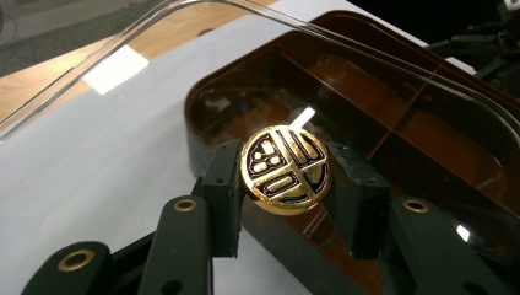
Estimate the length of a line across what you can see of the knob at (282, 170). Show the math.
True size ≈ 3.0 cm
Edges: (241, 173), (329, 167)
Apparent size = √((329 - 241)² + (173 - 167)²) = 88 px
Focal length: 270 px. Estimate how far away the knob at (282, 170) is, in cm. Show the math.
Depth = focal length × true size / apparent size = 270 × 3.0 / 88 = 9.2 cm
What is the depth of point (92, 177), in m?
0.209
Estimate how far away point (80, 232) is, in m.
0.185
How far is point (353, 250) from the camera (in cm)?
7.5
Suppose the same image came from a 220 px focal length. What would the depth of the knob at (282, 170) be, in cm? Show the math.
Depth = focal length × true size / apparent size = 220 × 3.0 / 88 = 7.5 cm
